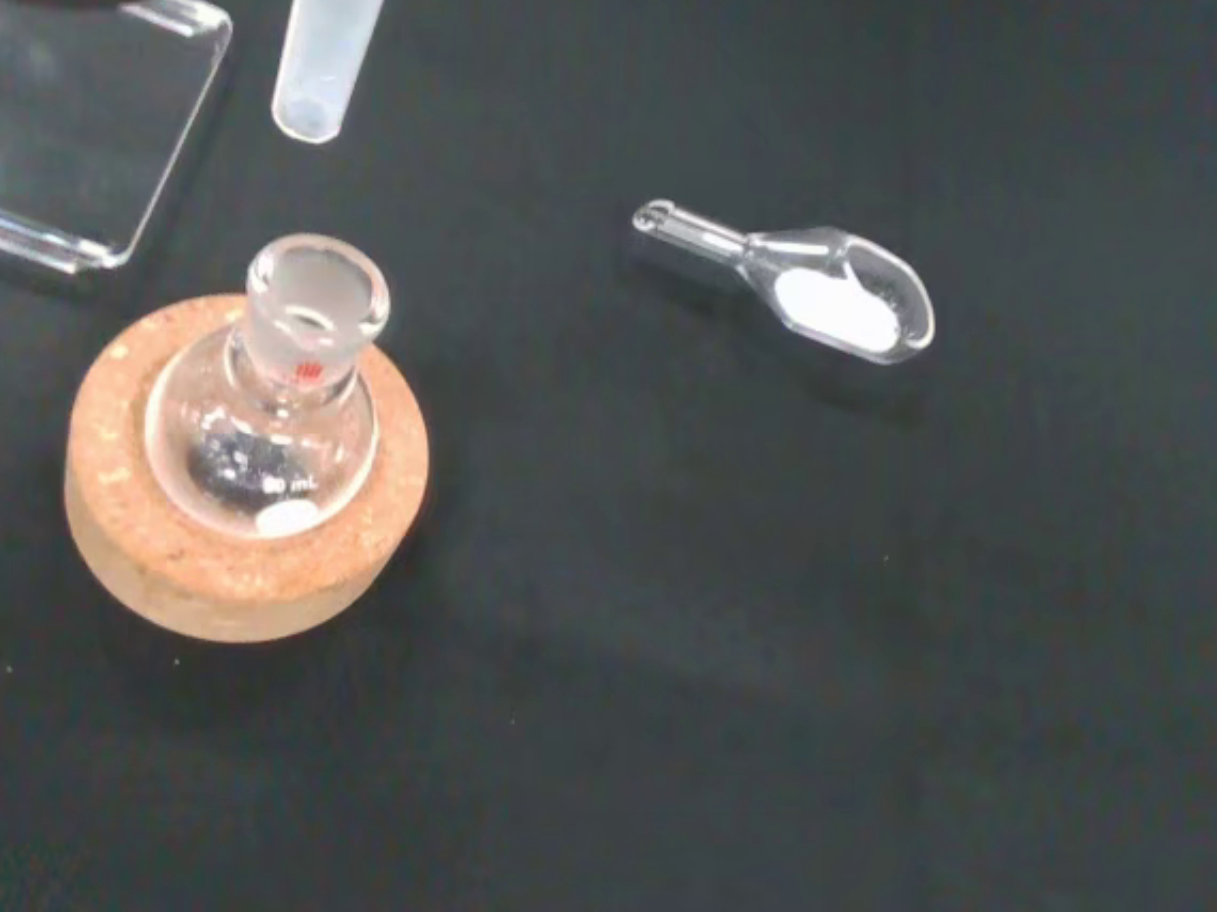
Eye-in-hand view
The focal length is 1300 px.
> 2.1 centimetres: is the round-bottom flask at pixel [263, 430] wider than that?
yes
